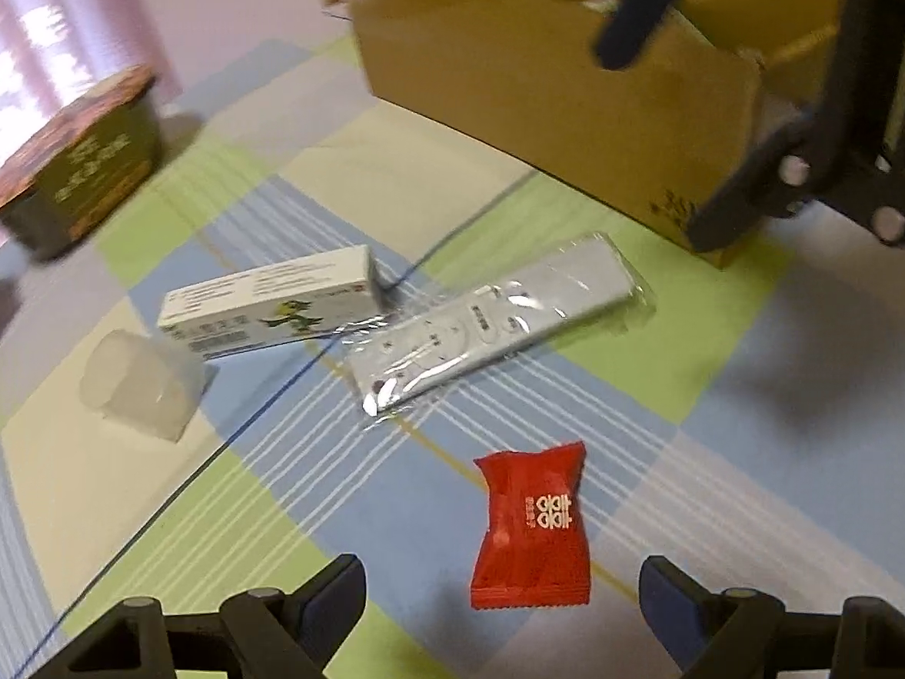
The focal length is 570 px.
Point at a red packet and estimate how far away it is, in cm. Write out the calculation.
Position in the image: (536, 551)
Edges: (525, 453), (531, 606)
Span in the image = √((531 - 525)² + (606 - 453)²) = 153 px
Physical span ≈ 6.4 cm
Distance = focal length × physical span / span in the image = 570 × 6.4 / 153 = 23.8 cm
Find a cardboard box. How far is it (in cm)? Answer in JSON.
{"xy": [317, 294], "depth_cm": 27.0}
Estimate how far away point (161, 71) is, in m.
1.022
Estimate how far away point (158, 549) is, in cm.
24.8
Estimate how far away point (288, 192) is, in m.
0.370
